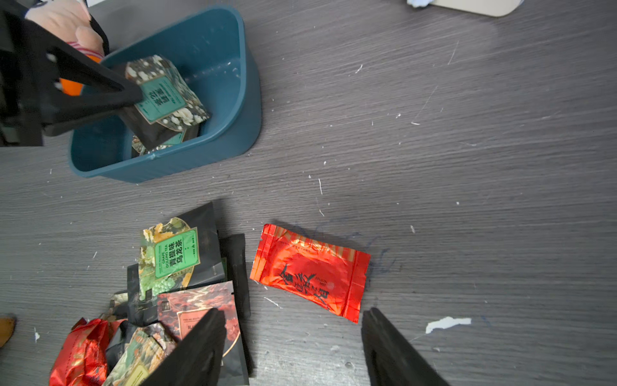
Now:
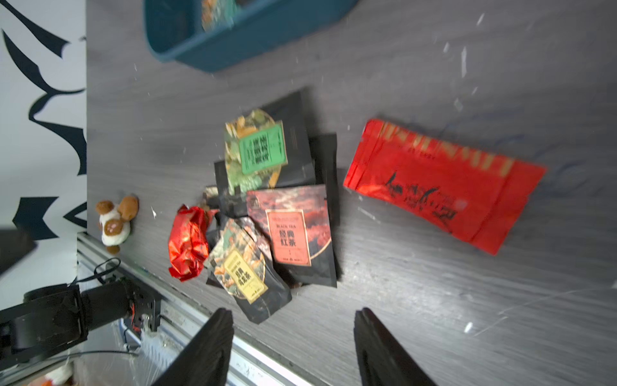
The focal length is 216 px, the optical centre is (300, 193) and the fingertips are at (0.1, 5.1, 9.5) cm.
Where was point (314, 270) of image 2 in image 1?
[226, 369]
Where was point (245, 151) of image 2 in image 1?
[161, 255]
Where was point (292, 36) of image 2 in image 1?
[207, 162]
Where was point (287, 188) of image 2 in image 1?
[198, 287]
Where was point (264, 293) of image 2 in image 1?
out of view
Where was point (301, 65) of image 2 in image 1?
[216, 181]
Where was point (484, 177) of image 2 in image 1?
[340, 263]
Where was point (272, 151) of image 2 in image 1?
[186, 253]
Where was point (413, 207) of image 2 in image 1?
[301, 291]
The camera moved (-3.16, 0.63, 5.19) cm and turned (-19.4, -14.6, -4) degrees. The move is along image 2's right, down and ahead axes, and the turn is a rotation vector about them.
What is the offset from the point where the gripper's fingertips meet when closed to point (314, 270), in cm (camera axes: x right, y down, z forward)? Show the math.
In image 1: (226, 369)
Lens distortion: small
Corrected for the turn = (226, 369) rotated by (19.4, 14.6, 4) degrees = (284, 263)
Shift in x = 284 − 314 = -30 px
Pixels from centre = 284 − 300 = -16 px
Depth = (focal length × move right − pixels from centre × move ahead) ÷ shift = (216 × (-3.16) − (-16) × 5.19) ÷ (-30) = (-682.56 − (-83.04)) ÷ (-30) = -599.52 ÷ (-30) = 20.0 cm
Right of the camera ≈ 1.3 cm
Down from the camera ≈ 6.6 cm
From the fingertips = (right, down, depth) − fingertips = (1.3, 6.6, 20.0) − (0.1, 5.1, 9.5) = (1.2, 1.5, 10.5) cm
Between the fingers? no
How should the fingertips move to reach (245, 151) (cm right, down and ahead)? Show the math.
In image 1: (161, 255)
Lens distortion: small, but non-square pixels can throw off triangulation
Estimated depth ≈ 20.8 cm
Right of the camera ≈ -5.2 cm
Down from the camera ≈ -3.8 cm
From the fingertips = (right, down, depth) − fingertips = (-5.2, -3.8, 20.8) − (0.1, 5.1, 9.5) = (-5.3, -8.9, 11.3) cm
Between the fingers? no
